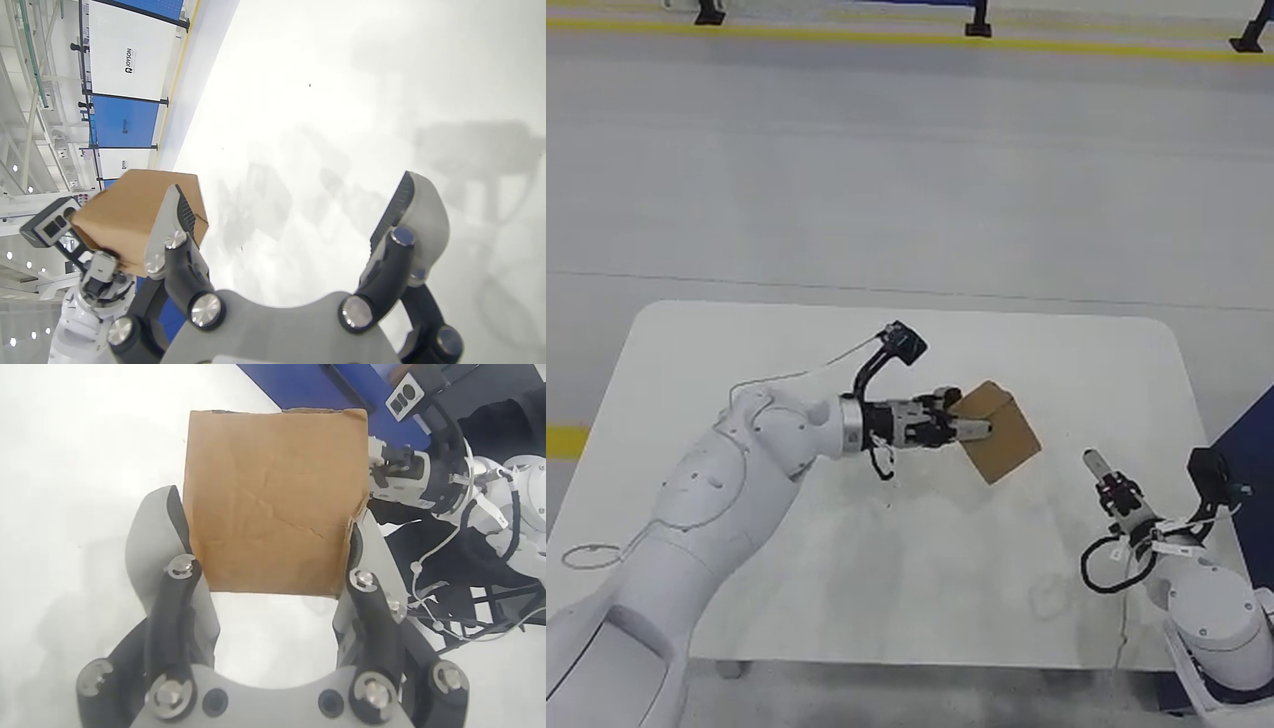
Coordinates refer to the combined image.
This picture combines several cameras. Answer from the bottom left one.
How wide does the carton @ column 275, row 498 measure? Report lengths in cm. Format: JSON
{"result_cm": 7.8}

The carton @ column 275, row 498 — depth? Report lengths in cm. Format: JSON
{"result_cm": 11.8}

